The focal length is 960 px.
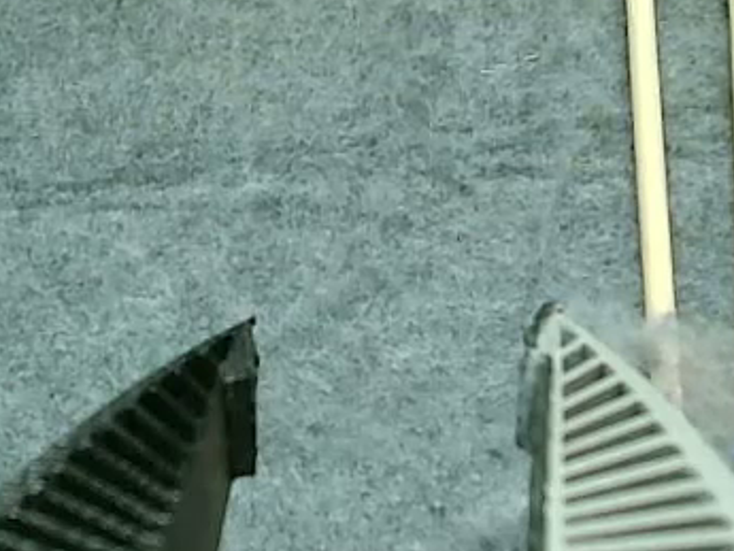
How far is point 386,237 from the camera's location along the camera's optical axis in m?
0.214

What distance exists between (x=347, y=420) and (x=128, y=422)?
10.2 centimetres

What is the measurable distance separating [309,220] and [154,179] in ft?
0.134

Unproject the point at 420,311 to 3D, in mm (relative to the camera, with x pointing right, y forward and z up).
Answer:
(11, 209, -8)

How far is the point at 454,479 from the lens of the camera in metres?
0.203

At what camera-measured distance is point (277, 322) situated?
216 mm

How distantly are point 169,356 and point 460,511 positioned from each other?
7.3 cm

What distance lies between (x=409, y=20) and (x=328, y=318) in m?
0.072

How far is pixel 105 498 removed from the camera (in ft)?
0.321

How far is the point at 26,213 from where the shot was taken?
23.4 cm

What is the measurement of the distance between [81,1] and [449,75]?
9.9 centimetres

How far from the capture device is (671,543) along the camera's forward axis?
0.296 ft

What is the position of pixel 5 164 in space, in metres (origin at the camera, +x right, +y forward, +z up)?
(-0.091, 0.237, 0.028)

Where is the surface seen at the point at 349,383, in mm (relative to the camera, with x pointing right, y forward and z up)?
(-4, 210, -23)

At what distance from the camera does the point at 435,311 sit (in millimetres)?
209

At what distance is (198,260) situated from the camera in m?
0.222

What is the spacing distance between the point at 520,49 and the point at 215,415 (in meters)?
0.129

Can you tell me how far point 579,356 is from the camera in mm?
122
